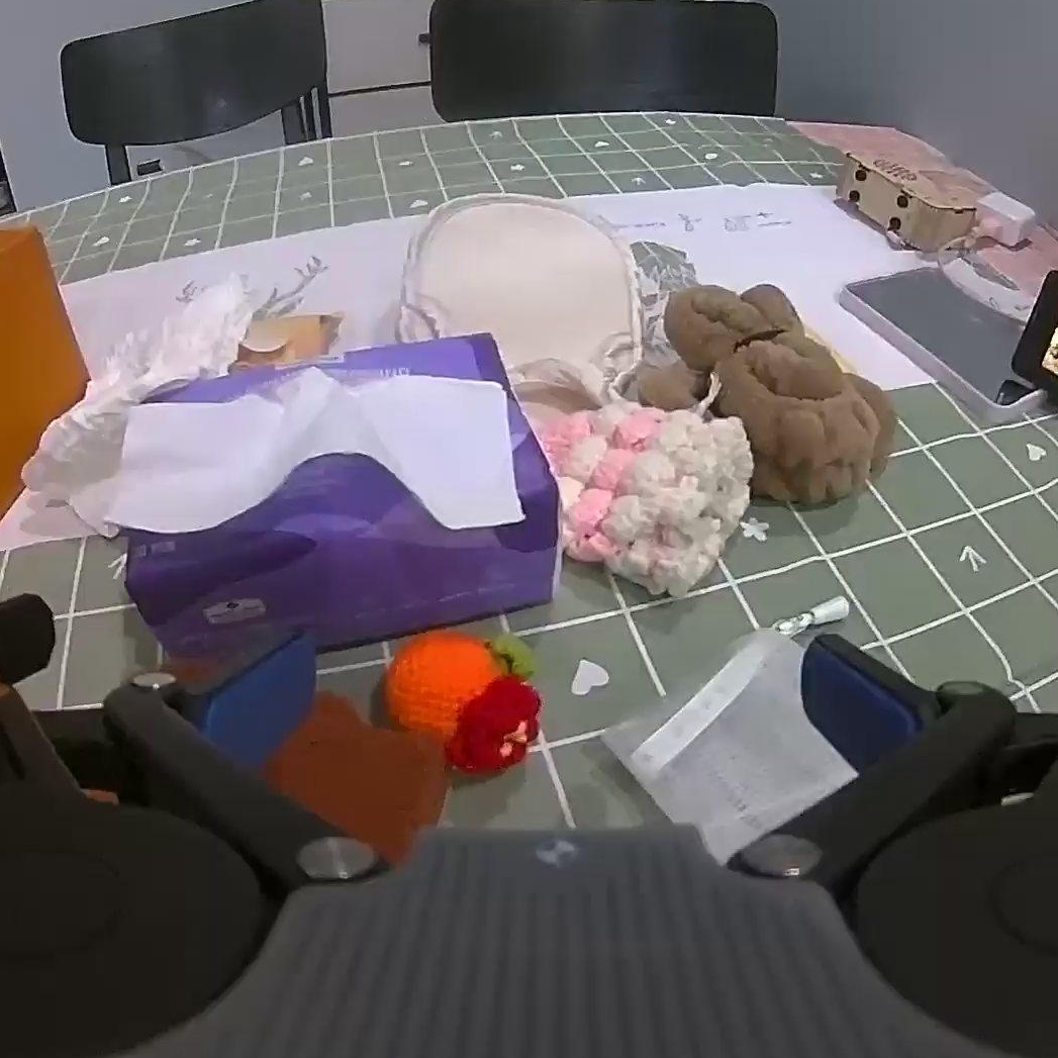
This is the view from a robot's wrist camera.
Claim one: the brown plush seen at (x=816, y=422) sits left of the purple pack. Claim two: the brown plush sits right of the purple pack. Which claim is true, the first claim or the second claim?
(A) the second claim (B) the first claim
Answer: A
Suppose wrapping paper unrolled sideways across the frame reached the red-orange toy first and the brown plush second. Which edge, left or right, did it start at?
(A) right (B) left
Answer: B
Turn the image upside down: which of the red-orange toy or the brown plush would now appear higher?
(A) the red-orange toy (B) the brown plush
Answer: A
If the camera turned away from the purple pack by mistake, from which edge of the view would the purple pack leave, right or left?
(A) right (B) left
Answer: B
